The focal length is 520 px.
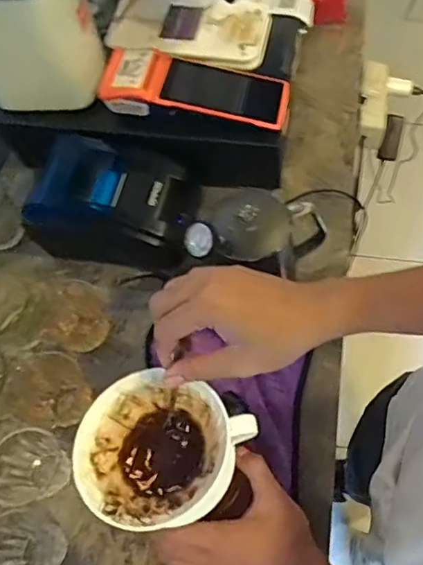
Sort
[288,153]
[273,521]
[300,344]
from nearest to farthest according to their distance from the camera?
[300,344], [273,521], [288,153]

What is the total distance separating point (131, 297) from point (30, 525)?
0.263 meters

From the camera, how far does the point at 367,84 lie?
784mm

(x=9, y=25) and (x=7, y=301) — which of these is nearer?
(x=9, y=25)

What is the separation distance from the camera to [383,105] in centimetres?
78.1

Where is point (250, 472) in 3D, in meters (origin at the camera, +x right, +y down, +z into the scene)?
(0.043, 0.180, 0.512)

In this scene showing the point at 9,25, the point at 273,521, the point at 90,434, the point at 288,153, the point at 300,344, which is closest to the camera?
the point at 300,344

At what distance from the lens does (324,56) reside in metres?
0.823

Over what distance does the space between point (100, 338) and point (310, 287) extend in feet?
1.072

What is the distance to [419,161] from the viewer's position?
1952 mm

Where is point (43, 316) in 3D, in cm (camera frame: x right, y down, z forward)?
(-19.0, 3.7, 68.0)

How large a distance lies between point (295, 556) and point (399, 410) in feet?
0.640

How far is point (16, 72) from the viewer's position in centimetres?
64.5

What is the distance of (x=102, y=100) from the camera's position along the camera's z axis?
646mm

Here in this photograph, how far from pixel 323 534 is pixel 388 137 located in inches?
23.08

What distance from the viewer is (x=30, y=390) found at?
63.2 cm

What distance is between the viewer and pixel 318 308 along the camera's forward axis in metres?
0.399

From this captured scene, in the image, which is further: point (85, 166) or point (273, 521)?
point (85, 166)

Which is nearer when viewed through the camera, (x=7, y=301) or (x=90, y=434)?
(x=90, y=434)

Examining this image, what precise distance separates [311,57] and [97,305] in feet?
1.701

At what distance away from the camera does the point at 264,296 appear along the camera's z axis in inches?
15.61

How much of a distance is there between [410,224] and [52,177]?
5.981 ft

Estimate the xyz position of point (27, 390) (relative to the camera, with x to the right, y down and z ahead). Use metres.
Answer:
(-0.190, 0.115, 0.632)
